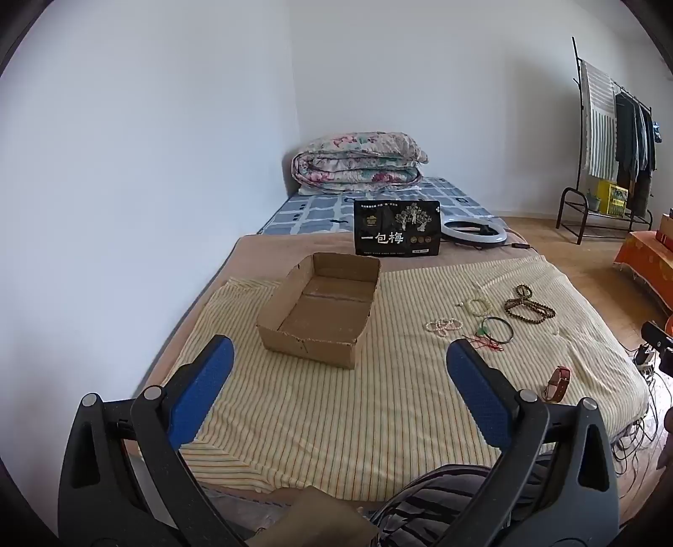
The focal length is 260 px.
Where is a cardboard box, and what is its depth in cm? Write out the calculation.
Position in the image: (316, 314)
Edge pixels: (274, 292), (369, 315)
Apparent span = sqrt((369 - 274)^2 + (315 - 292)^2) = 98 px
Real span: about 18.3 cm
Distance = focal length * real span / apparent span = 260 * 18.3 / 98 = 48.6 cm
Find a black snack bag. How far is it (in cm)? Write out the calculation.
Position in the image: (389, 228)
Edge pixels: (397, 200), (397, 256)
Apparent span = 256 - 200 = 56 px
Real span: about 14.7 cm
Distance = focal length * real span / apparent span = 260 * 14.7 / 56 = 68.2 cm
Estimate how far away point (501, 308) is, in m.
0.457
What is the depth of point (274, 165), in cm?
118.2
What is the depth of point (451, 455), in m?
0.234
